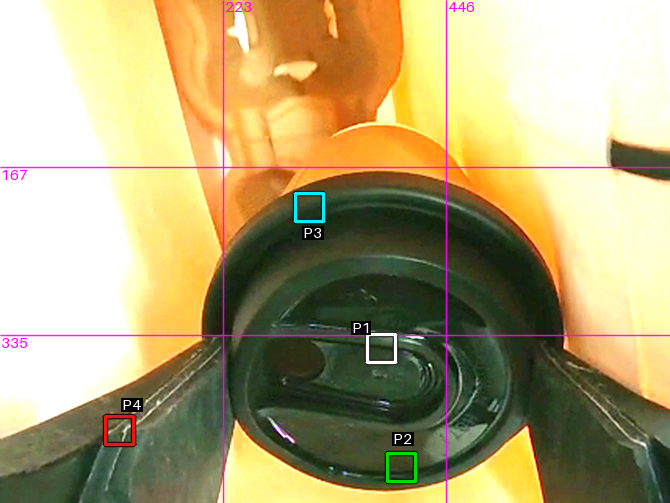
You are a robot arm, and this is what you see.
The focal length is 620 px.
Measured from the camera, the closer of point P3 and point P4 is point P4.
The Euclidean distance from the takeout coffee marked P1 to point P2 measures 3.5 centimetres.
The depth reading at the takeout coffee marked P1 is 14.0 centimetres.
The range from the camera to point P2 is 15.4 centimetres.
